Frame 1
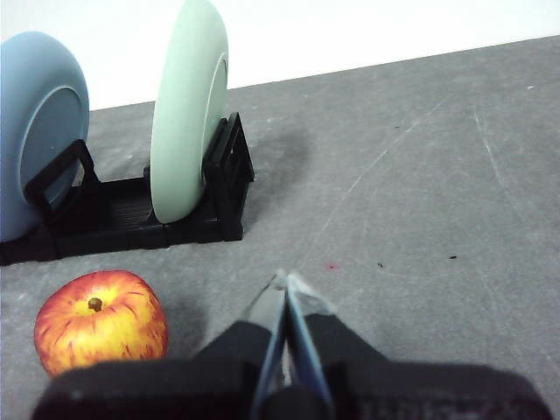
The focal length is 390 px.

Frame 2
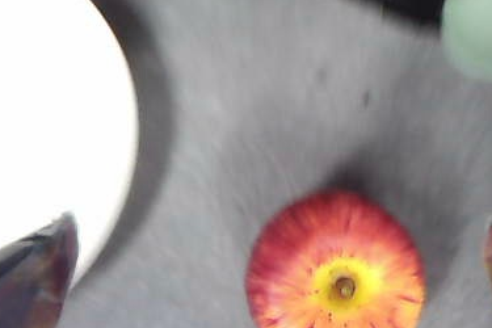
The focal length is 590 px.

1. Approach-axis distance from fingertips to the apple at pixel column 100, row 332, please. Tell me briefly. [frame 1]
Close to 56 mm.
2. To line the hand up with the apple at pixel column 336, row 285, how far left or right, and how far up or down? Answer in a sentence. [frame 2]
The offset is 19 mm to the right and 64 mm down.
